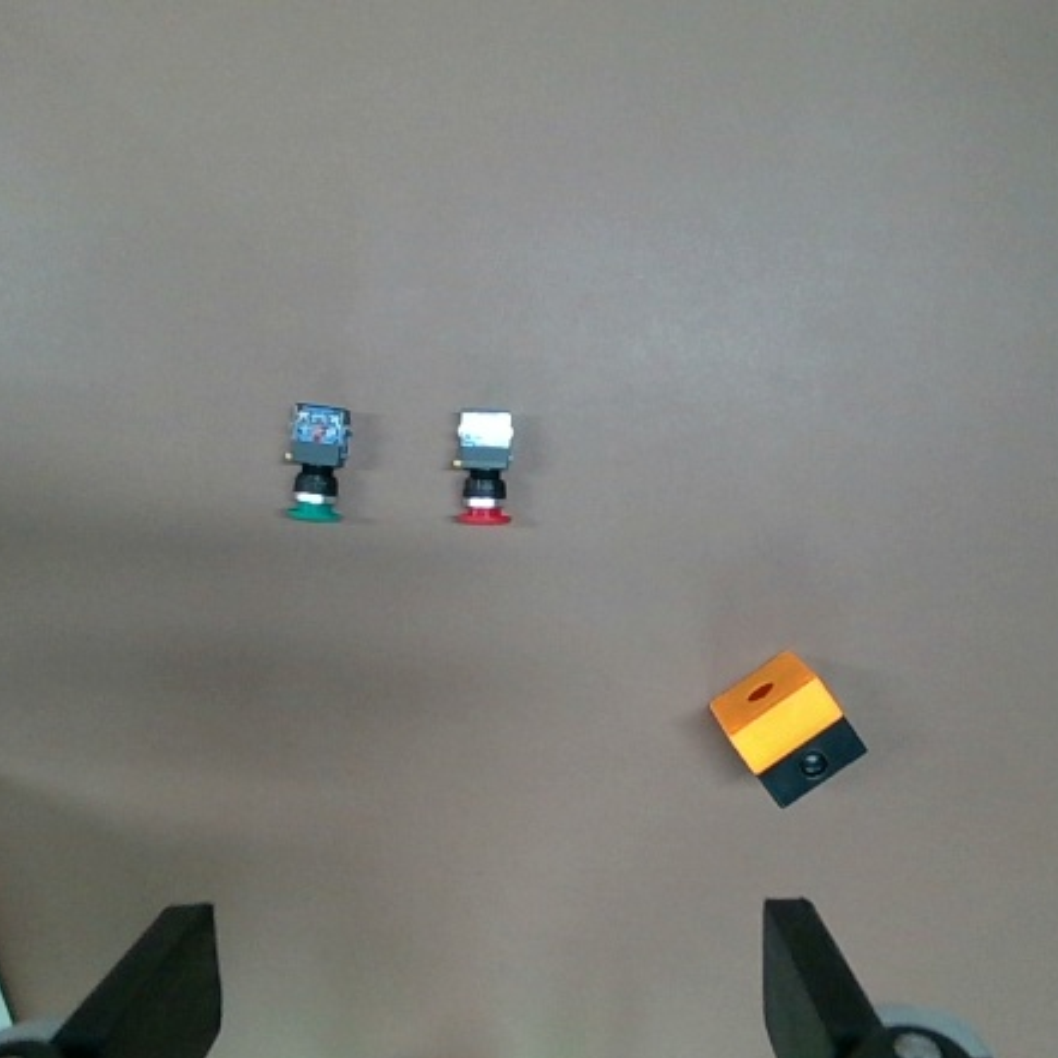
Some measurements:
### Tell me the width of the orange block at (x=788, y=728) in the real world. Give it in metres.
around 0.075 metres

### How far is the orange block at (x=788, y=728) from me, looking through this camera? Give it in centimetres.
around 61.8 centimetres

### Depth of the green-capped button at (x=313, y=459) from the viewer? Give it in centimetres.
around 62.2 centimetres

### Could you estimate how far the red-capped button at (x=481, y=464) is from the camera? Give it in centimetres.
around 62.9 centimetres

